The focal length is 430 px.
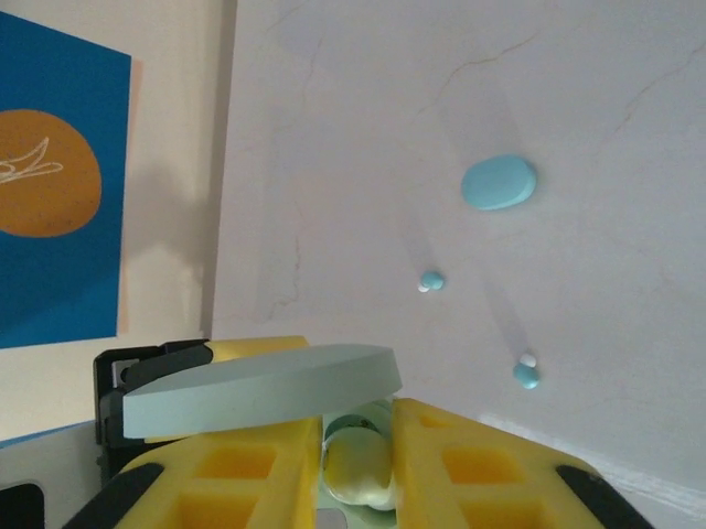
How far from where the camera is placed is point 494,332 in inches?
14.86

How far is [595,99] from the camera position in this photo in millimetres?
325

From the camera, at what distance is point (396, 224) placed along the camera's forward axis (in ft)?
1.483

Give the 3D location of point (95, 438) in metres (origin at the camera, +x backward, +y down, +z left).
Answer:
(-0.196, 0.080, 0.116)

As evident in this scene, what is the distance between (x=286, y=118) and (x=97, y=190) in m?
0.289

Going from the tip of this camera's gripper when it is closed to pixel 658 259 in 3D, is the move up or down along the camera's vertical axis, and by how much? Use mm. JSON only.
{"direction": "up", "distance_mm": 36}

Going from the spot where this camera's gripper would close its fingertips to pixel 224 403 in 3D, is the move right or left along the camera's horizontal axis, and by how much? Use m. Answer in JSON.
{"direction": "left", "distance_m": 0.023}

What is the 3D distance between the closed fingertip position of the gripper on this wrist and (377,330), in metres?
0.377

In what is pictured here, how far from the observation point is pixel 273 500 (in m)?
0.055

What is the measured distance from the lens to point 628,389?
30.8 centimetres

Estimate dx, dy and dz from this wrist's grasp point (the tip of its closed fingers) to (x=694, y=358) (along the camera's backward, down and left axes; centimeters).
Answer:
(-18.9, 2.9, -22.7)

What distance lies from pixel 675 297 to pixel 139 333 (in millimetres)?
677

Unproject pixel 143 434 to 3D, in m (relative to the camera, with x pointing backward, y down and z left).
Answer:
(-0.075, 0.030, 0.036)

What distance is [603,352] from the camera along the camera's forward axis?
31.9cm

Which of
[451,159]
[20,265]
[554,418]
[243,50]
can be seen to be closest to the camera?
[554,418]

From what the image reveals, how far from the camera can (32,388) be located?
57.7 centimetres

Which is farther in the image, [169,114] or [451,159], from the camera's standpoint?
[169,114]

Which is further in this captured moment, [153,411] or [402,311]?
[402,311]

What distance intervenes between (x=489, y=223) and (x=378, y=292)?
0.142 meters

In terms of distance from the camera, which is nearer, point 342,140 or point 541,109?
point 541,109

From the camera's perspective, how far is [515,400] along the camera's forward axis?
364mm

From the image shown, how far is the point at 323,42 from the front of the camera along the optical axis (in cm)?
53.2

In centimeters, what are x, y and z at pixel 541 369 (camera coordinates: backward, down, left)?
(-35.0, 8.7, -15.6)

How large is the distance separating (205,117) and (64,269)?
0.320 m

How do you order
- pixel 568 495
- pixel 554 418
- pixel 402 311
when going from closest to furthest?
pixel 568 495, pixel 554 418, pixel 402 311

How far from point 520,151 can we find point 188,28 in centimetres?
57.8

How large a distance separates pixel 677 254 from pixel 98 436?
0.360 metres
